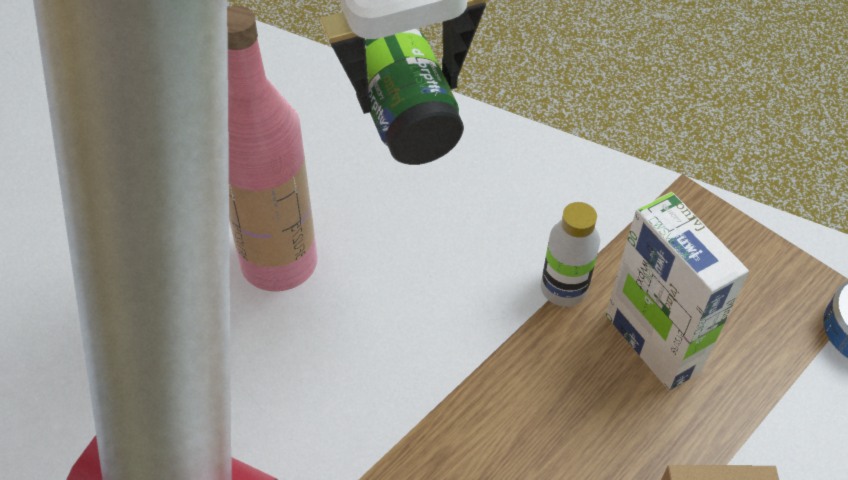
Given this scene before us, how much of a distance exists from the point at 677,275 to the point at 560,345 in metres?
0.159

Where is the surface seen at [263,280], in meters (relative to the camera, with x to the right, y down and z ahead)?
(-0.152, 0.038, 0.925)

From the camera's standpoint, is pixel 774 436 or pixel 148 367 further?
pixel 774 436

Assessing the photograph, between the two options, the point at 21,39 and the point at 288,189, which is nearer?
the point at 288,189

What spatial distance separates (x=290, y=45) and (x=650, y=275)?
54.3 cm

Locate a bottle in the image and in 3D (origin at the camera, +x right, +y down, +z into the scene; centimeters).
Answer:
(571, 255), at (13.1, 1.4, 86.7)

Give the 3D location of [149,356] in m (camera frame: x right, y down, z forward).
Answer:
(-0.140, 0.060, 0.501)

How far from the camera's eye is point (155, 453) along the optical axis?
0.551 m

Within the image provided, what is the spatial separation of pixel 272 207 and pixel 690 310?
1.175 ft

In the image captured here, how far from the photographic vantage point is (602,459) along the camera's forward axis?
83.5cm

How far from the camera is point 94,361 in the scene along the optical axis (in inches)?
20.38

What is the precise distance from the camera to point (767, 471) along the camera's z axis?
2.461 feet

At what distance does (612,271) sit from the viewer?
3.131 ft

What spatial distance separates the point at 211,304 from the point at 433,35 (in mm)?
2135

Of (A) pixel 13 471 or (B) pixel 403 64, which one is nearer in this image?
(B) pixel 403 64

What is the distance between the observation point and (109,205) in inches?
17.31

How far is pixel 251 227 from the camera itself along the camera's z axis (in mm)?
860

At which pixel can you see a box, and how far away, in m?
(673,289), 0.797 m

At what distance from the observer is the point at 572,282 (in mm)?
897
